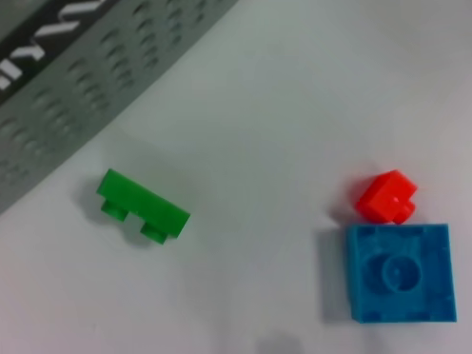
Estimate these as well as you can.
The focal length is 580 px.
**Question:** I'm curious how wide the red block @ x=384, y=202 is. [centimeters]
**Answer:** 1.6

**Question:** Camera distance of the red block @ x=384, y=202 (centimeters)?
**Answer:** 19.9

